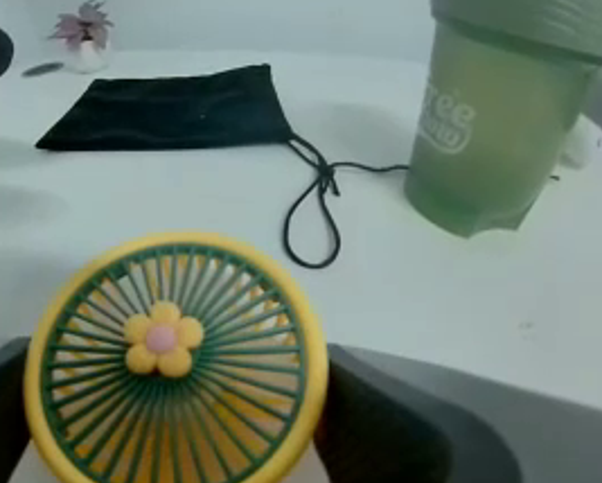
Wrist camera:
Question: Can you tell me which is farther away, point x=393, y=143 or the small hand fan at pixel x=172, y=378? Answer in a sentence.
Answer: It would be point x=393, y=143.

Question: Can you tell me which is farther away, point x=391, y=384 or point x=298, y=233? Answer in a sentence.
Answer: It would be point x=298, y=233.

Question: Can you tell me which is farther away, point x=28, y=48 or point x=384, y=299? Answer in a sentence.
Answer: It would be point x=28, y=48.

Question: Can you tell me which is farther away, point x=231, y=32 or point x=375, y=102? Answer in a sentence.
Answer: It would be point x=231, y=32.

